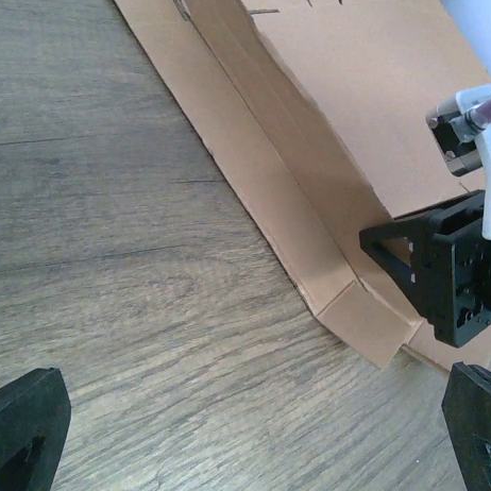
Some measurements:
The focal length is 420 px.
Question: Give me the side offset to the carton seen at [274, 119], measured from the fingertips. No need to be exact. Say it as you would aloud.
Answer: Fifteen millimetres to the right

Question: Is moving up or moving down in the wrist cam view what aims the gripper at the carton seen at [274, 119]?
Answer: Up

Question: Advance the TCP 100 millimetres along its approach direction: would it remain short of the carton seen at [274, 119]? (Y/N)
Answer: Y

